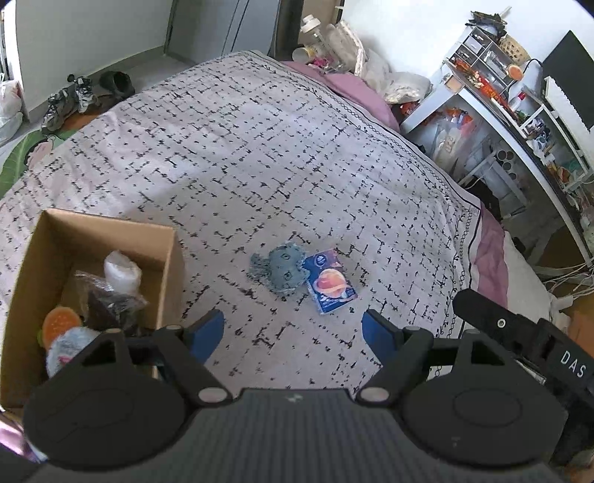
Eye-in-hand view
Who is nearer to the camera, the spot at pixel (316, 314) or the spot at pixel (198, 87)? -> the spot at pixel (316, 314)
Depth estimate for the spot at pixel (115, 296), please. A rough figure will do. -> 22 cm
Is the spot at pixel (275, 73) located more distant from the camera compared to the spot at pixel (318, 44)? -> no
